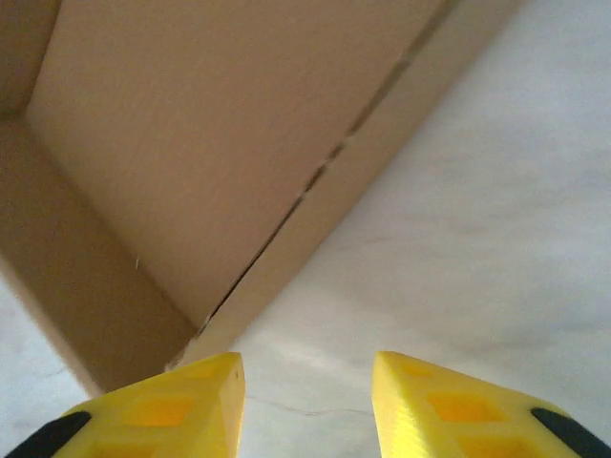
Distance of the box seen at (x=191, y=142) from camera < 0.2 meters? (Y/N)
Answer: Y.
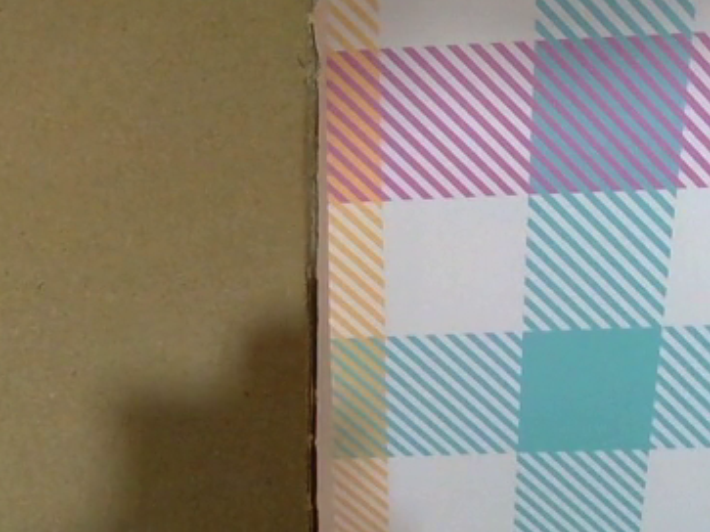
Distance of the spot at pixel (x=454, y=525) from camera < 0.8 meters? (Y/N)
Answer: Y.
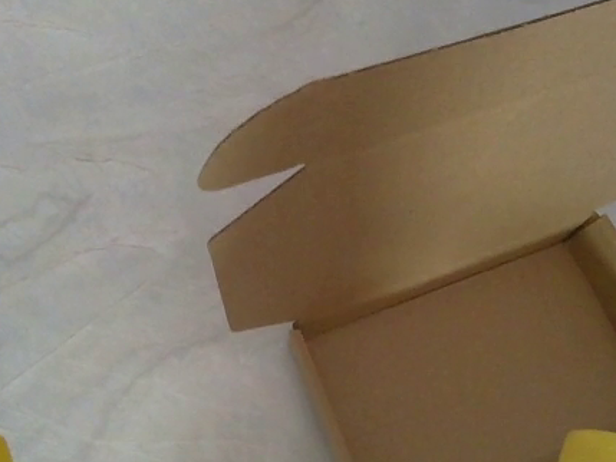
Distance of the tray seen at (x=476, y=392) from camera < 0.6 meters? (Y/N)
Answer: Y.
